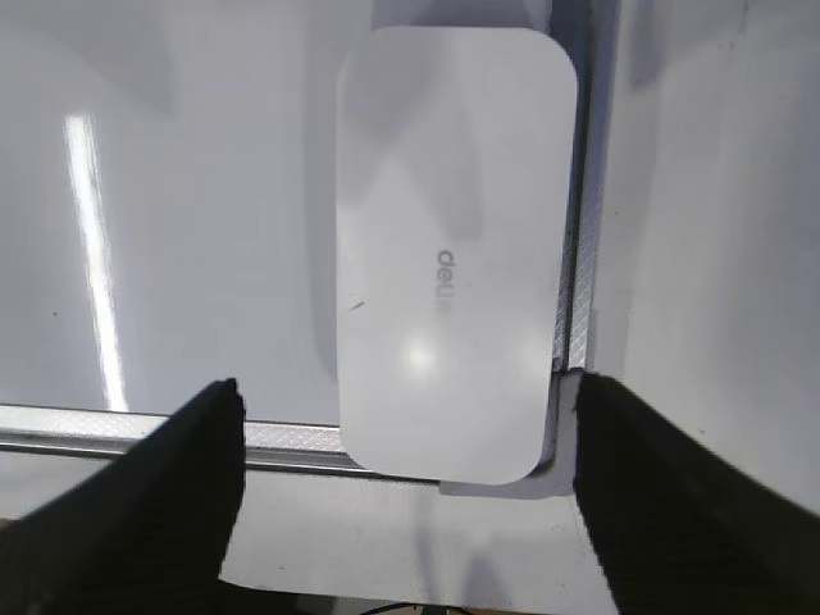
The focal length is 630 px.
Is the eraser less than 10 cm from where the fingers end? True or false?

True

